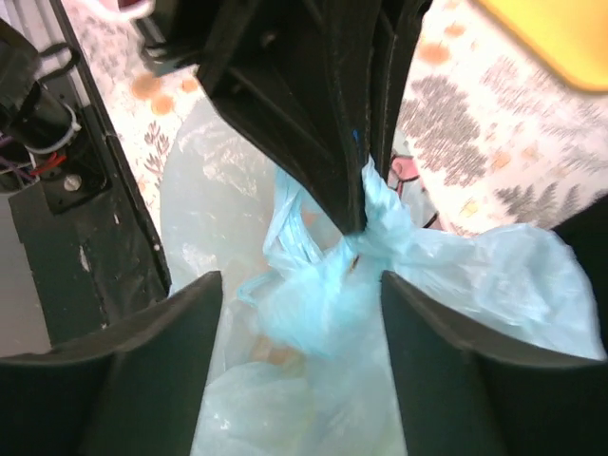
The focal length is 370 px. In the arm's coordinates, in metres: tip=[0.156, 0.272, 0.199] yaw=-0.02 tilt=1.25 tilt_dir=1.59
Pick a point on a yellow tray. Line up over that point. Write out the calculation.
Yellow tray: pixel (564, 30)
Where the gripper would land: (302, 282)
Offset right in the image ~ 0.250 m
Offset up in the image ~ 0.298 m
Image right, in the arm's axes = (cos(yaw), sin(yaw)) = (cos(-0.02), sin(-0.02)) = (1.000, -0.020)
Image up, in the arm's axes = (-sin(yaw), cos(yaw)) = (0.020, 1.000)
Move = offset right * image right + offset up * image up = 0.250 * (1.000, -0.020) + 0.298 * (0.020, 1.000) = (0.256, 0.293) m
New position = tip + move = (0.156, 0.272) + (0.256, 0.293) = (0.412, 0.565) m
Length of the move = sqrt(0.256**2 + 0.293**2) = 0.389 m
Lined up already (within 0.02 m)? 0.389 >= 0.02, so no
